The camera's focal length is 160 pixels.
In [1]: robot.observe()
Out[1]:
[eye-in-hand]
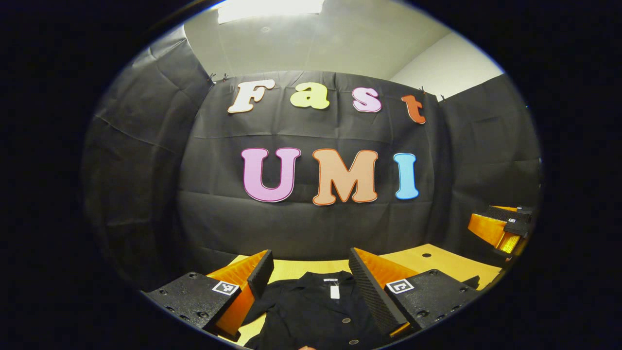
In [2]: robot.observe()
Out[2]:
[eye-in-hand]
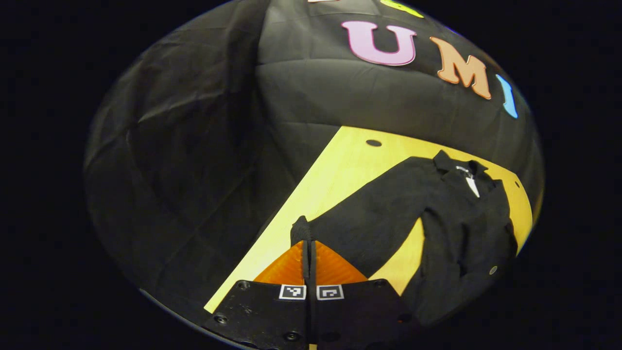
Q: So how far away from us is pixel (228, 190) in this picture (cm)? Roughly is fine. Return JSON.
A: {"answer_cm": 50}
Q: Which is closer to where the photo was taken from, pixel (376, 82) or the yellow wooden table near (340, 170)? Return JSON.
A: {"answer": "yellow wooden table near (340, 170)"}
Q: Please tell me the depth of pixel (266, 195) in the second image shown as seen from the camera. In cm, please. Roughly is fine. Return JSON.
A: {"answer_cm": 77}
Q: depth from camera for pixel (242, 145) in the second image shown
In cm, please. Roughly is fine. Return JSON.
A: {"answer_cm": 54}
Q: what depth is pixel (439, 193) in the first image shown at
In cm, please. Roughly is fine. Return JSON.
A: {"answer_cm": 65}
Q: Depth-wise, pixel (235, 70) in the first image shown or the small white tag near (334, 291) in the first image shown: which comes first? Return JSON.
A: {"answer": "small white tag near (334, 291) in the first image shown"}
